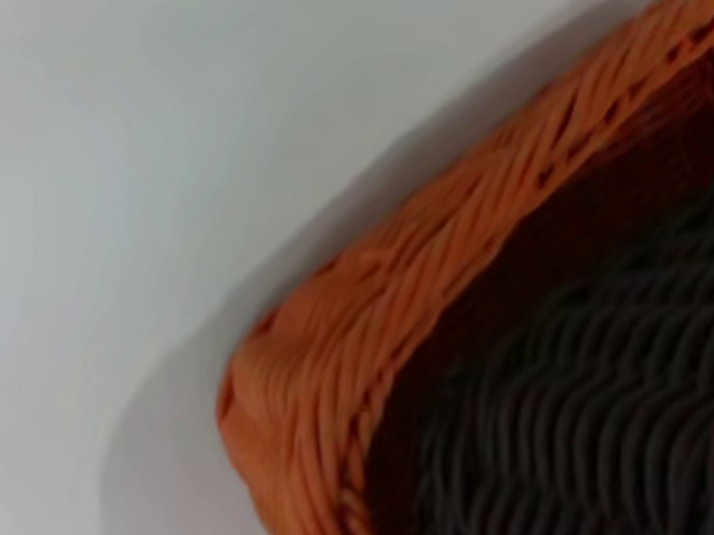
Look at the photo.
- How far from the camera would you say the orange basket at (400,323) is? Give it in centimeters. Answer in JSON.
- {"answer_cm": 20}
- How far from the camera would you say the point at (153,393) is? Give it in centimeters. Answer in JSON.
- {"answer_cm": 27}
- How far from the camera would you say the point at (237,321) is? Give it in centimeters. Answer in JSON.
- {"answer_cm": 29}
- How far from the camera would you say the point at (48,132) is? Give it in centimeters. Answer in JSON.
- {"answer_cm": 24}
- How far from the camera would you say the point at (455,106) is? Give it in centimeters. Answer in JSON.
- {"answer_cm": 32}
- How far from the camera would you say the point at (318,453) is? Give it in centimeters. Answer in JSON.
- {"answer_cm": 19}
